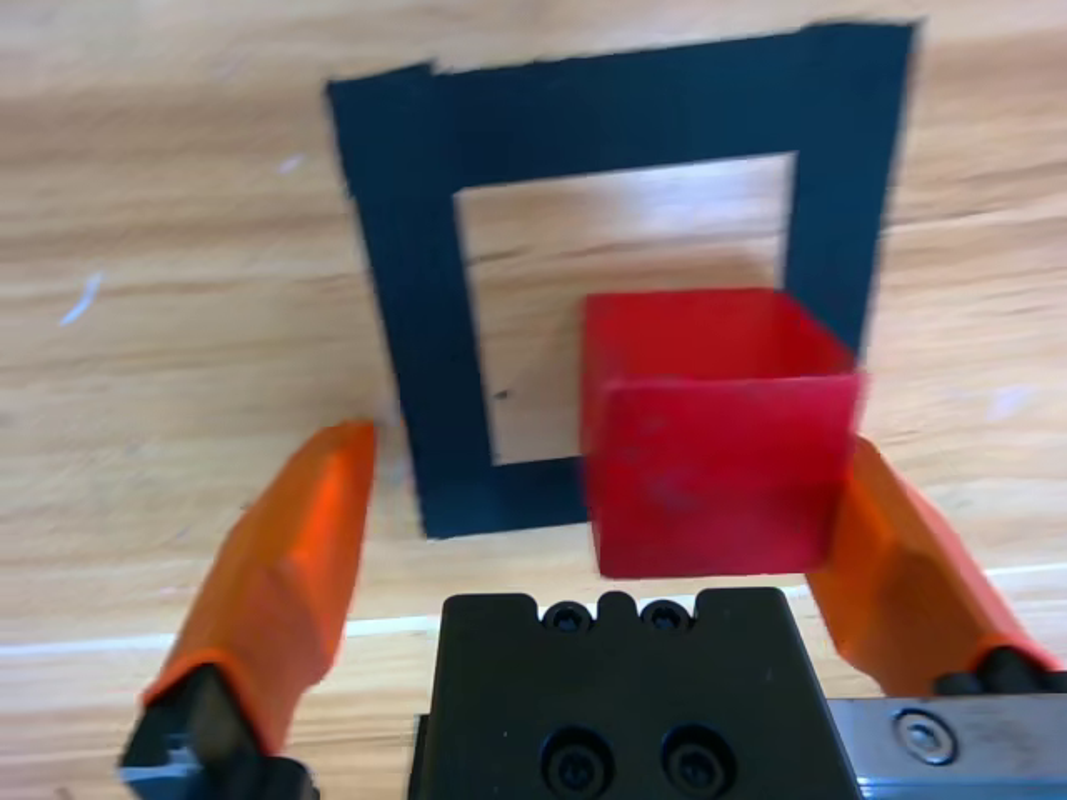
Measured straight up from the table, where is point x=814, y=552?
approximately 0.041 metres

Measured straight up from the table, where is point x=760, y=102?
approximately 0.000 metres

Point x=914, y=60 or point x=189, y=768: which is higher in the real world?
point x=189, y=768

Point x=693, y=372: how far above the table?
approximately 0.039 metres

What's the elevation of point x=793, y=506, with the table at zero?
approximately 0.042 metres

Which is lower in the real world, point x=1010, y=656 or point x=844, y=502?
point x=844, y=502

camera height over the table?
approximately 0.127 metres

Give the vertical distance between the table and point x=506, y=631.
approximately 0.073 metres

